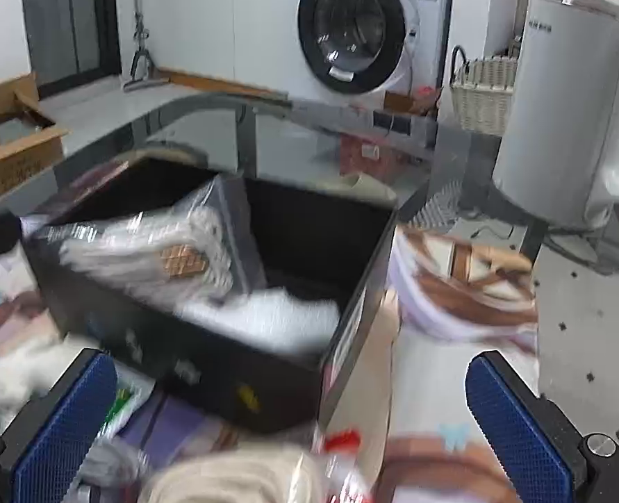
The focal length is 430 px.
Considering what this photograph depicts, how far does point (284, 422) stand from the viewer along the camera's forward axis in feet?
0.565

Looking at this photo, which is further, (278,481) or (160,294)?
(160,294)

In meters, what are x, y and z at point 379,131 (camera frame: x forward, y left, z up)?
(0.546, -0.094, 0.158)

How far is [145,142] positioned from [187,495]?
48.1 centimetres

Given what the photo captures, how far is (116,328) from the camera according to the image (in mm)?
189

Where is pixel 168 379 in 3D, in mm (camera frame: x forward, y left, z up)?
(197, 69, -64)

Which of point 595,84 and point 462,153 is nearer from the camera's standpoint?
point 595,84

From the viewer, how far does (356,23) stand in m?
1.403

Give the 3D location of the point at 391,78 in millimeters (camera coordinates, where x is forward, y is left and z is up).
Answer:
(1318, -276, 570)

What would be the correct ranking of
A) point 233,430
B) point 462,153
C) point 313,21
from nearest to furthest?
point 233,430, point 462,153, point 313,21

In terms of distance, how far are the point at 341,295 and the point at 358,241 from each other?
42mm

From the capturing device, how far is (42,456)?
6.4 centimetres

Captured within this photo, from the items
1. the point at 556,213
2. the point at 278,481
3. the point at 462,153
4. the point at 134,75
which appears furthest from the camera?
the point at 134,75

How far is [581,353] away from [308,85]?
1.345 metres

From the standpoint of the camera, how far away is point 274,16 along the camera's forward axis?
159.9cm

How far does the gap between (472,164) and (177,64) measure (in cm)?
210.2

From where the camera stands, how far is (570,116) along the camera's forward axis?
0.319 m

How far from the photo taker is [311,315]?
0.731 ft

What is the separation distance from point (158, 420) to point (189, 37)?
86.69 inches

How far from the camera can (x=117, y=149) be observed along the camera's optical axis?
48.4 cm

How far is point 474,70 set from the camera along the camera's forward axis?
1.151m

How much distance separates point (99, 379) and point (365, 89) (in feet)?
4.639

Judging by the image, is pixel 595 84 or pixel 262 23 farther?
pixel 262 23
